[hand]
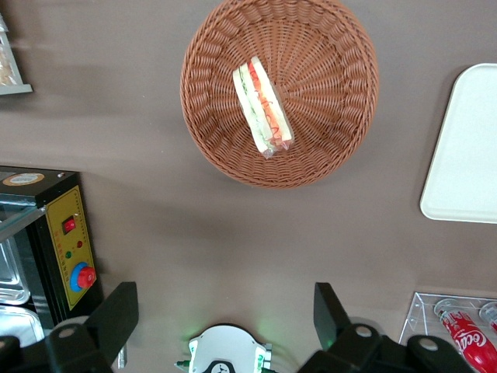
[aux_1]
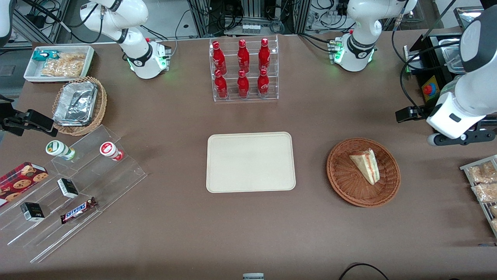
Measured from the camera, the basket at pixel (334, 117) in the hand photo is 498 millimetres away.
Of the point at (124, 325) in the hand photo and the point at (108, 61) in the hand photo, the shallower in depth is the point at (124, 325) in the hand photo.
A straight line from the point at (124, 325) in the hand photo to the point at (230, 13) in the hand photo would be 424 millimetres long.
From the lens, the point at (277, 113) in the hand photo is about 413 millimetres away.
